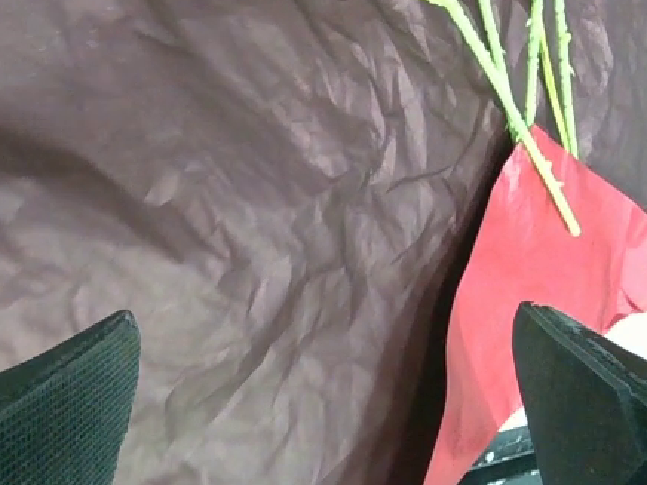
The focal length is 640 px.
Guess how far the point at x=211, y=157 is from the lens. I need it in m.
Close to 0.25 m.
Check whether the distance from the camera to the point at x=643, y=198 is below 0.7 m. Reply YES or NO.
YES
